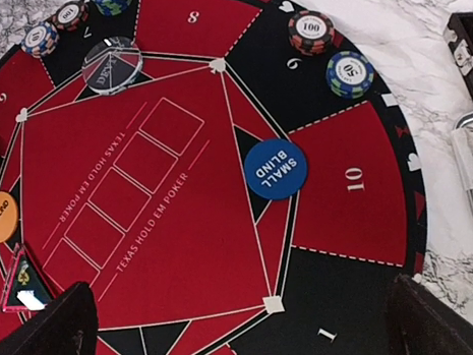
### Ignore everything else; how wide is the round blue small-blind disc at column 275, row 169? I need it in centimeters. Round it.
Roughly 5 cm

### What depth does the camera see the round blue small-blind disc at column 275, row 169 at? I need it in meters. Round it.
Roughly 0.27 m

